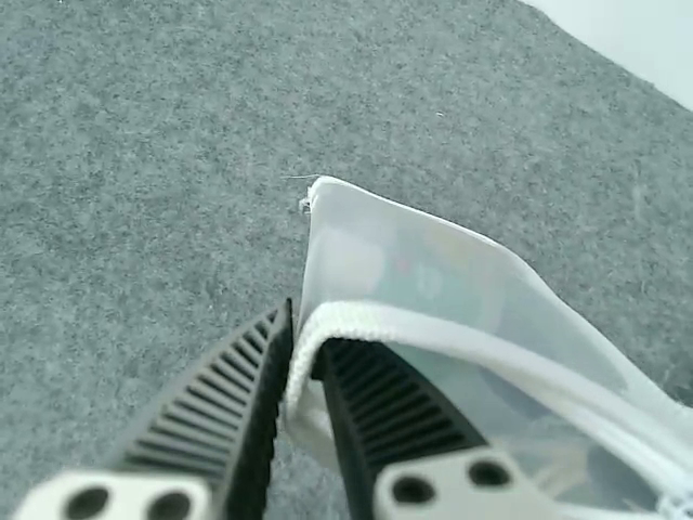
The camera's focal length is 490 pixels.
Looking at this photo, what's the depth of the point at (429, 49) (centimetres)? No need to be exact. The point at (429, 49) lies at roughly 43 cm from the camera.
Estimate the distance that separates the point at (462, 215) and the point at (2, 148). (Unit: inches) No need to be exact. The distance from the point at (462, 215) to the point at (2, 148) is 12 in.
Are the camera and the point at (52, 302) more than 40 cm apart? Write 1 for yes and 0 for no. 0
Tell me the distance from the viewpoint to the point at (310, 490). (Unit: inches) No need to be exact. Along the camera's viewing axis, the point at (310, 490) is 10 in out.
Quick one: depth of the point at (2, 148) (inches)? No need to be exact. The point at (2, 148) appears at a camera distance of 12 in.
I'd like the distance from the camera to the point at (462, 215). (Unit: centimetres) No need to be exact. The camera sees the point at (462, 215) at a depth of 36 cm.
